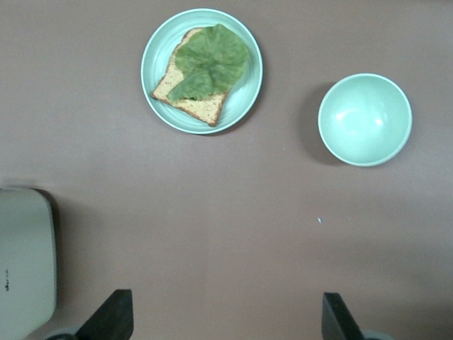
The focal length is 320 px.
<question>If I'm the end effector, what's the offset to the green bowl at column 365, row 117 from my fingertips?
a. 7.7 inches to the left / 5.7 inches up / 14.4 inches forward
b. 7.7 inches to the right / 5.7 inches up / 14.4 inches forward
c. 7.7 inches to the left / 5.7 inches down / 14.4 inches forward
d. 7.7 inches to the right / 5.7 inches down / 14.4 inches forward</question>
<answer>b</answer>
